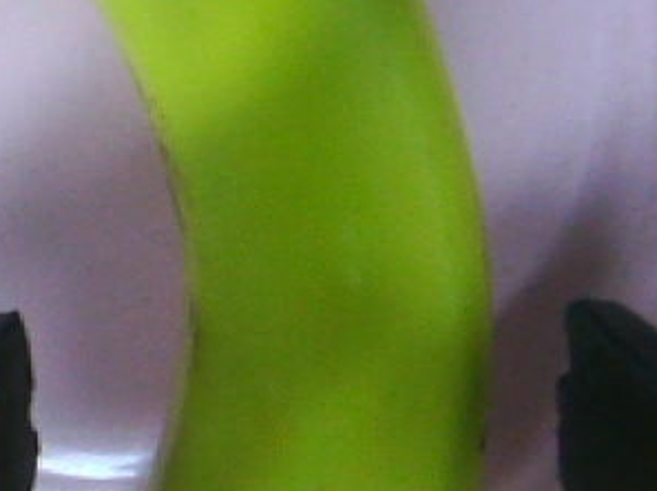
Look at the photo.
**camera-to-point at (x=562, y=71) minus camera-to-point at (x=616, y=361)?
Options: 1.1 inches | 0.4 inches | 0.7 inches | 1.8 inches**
1.8 inches

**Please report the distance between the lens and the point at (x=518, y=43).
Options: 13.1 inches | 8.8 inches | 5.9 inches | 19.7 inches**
5.9 inches

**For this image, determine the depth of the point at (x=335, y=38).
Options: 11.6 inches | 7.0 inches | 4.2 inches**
4.2 inches

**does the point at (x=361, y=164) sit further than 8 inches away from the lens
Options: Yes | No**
No

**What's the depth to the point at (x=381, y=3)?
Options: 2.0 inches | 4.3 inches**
4.3 inches

